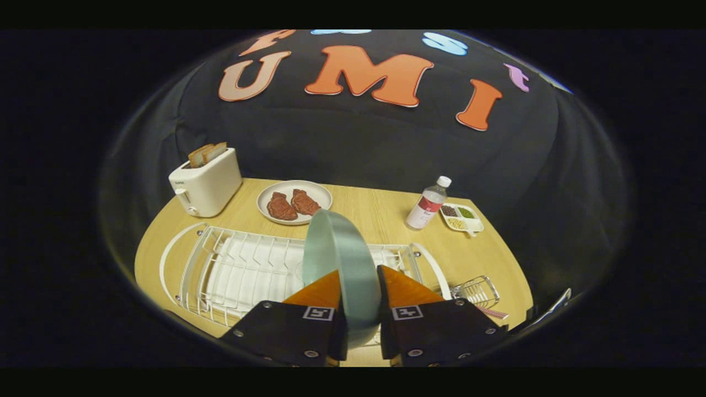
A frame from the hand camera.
measured depth of the spot at pixel x=253, y=89: 380 millimetres
the spot at pixel x=471, y=105 z distance from camera: 431 millimetres
depth gap the spot at pixel x=274, y=181 vs the spot at pixel x=269, y=257: 271 millimetres
closest between the spot at pixel x=494, y=205 and the spot at pixel x=470, y=132: the spot at pixel x=470, y=132
camera depth of the spot at pixel x=388, y=153: 569 millimetres
